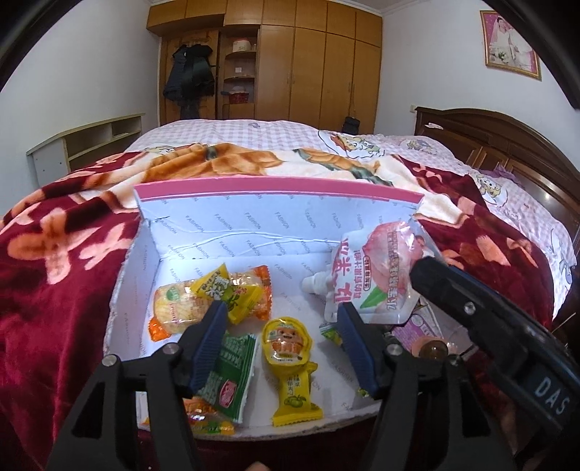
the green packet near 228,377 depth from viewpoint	0.104 m
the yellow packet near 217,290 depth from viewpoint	0.146 m
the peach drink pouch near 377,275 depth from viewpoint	0.136 m
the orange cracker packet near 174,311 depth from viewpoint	0.148 m
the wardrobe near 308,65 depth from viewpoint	1.988 m
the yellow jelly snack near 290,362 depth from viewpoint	0.132 m
